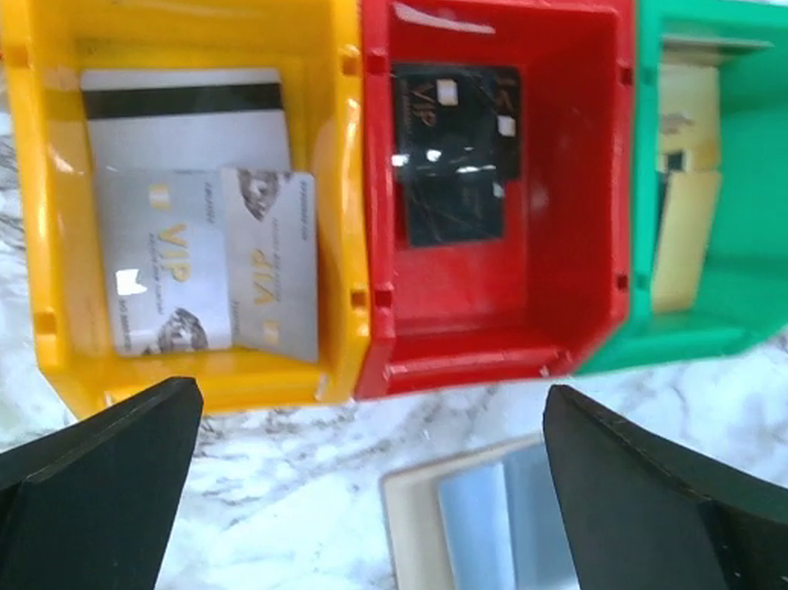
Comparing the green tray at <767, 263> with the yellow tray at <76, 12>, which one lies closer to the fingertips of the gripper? yellow tray
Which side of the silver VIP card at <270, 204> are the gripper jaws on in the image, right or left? right
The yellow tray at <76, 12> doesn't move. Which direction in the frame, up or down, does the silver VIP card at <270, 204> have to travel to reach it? up
